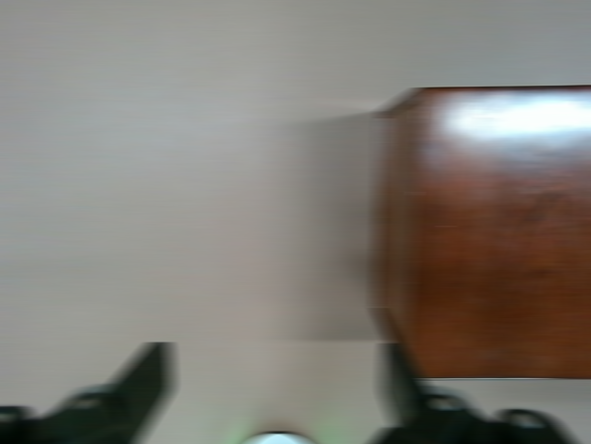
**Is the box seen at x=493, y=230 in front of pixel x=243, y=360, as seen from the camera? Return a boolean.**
true

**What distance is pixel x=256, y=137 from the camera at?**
Somewhere near 60.6cm.

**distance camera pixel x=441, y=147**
Around 39.5cm.

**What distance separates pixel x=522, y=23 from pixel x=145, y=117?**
Roughly 62.2cm.

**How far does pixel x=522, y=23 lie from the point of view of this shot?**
It's about 56.5cm away.

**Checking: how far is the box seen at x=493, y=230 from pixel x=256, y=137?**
Looks like 38.0cm.

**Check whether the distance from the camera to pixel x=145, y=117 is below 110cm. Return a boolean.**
true

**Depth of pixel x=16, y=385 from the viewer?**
It's 69.4cm away.

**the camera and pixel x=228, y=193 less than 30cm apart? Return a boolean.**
false

